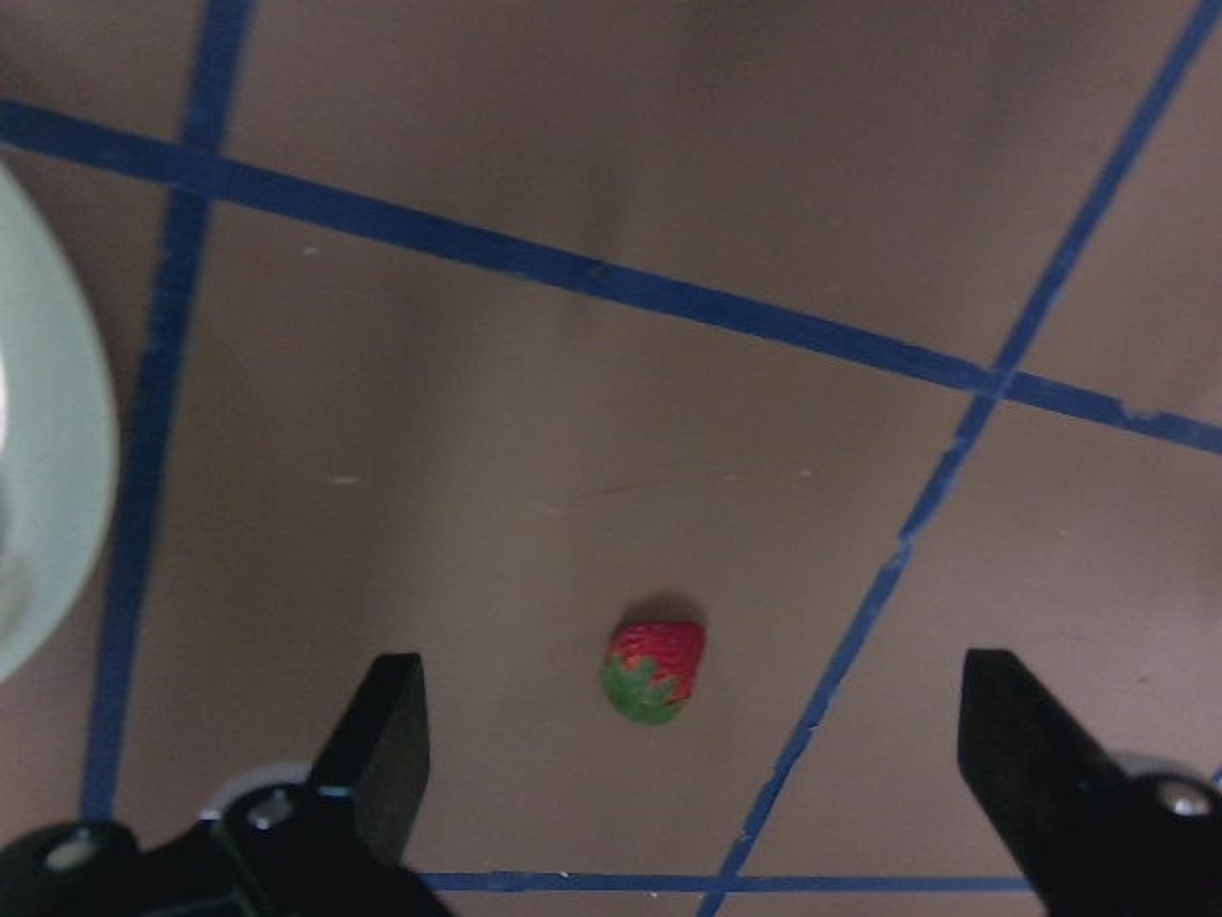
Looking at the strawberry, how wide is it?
3.3 cm
